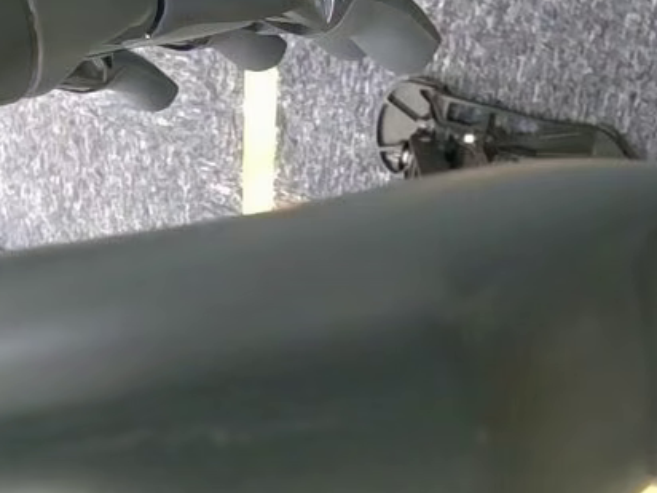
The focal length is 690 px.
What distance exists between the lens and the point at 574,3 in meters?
0.363

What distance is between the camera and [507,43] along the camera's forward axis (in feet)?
1.267

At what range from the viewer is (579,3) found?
1.189 ft

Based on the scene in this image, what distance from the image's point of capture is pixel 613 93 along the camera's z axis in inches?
14.67

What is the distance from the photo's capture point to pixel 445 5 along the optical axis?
39.3cm
